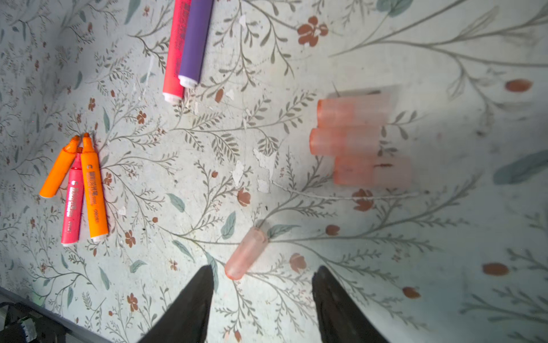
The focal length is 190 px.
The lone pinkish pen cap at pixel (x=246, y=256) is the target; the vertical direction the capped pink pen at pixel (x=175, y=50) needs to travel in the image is down.
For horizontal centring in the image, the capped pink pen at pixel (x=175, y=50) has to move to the right.
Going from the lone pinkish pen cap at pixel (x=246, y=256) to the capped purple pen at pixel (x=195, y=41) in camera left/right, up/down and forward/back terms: 42 mm to the left, 152 mm up and 20 mm forward.
